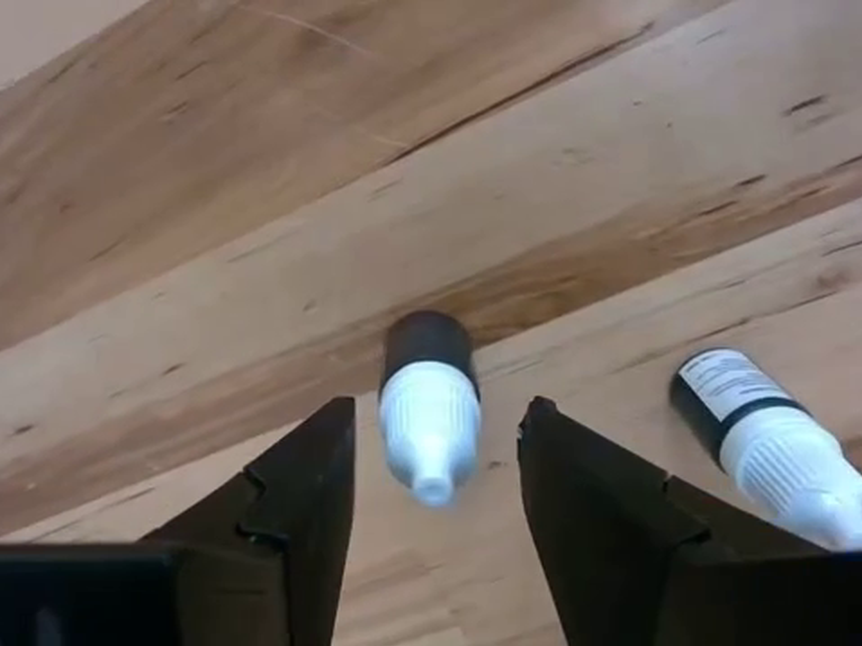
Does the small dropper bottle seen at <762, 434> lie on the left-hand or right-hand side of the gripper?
Right
